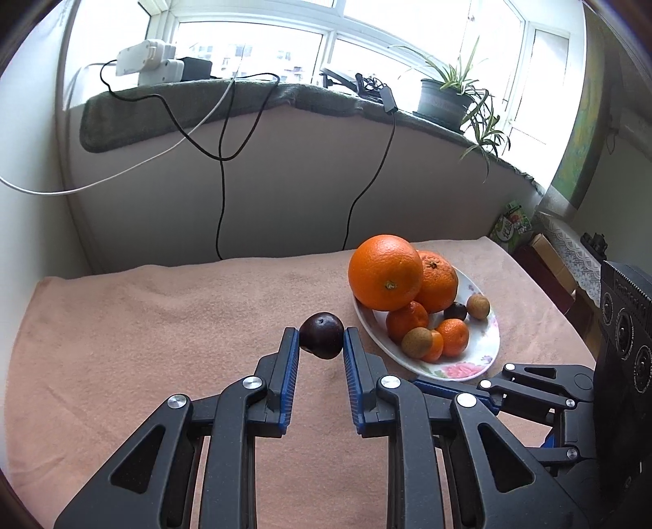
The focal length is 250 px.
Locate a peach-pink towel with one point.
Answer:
(163, 326)

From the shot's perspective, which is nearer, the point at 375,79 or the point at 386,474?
the point at 386,474

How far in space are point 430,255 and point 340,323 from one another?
167 millimetres

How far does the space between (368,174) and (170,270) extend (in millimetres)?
354

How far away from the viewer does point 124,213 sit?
0.945 feet

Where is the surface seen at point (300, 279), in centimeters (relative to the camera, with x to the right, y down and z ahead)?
(-2.3, 1.0, 26.9)

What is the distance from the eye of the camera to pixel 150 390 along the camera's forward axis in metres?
0.141

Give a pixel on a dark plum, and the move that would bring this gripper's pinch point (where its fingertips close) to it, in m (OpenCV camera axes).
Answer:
(322, 336), offset (0.001, -0.003, -0.012)

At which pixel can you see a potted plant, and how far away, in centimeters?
(444, 98), 42.8 centimeters

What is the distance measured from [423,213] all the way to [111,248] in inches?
25.69

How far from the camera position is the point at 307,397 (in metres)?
0.173

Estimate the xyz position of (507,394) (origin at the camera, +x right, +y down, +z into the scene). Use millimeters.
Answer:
(108, 72, 102)

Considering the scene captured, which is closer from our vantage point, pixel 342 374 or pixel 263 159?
pixel 342 374

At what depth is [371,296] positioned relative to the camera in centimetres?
18.8

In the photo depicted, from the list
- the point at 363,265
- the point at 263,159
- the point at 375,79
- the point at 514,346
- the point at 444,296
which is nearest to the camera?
the point at 363,265

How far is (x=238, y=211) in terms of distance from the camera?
0.368 meters

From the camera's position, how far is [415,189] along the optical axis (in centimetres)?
49.4

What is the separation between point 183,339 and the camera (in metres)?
0.182

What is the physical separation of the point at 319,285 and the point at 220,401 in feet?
0.670

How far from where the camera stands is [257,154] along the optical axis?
0.323 meters

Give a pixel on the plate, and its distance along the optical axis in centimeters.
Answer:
(469, 368), 18.5 centimeters
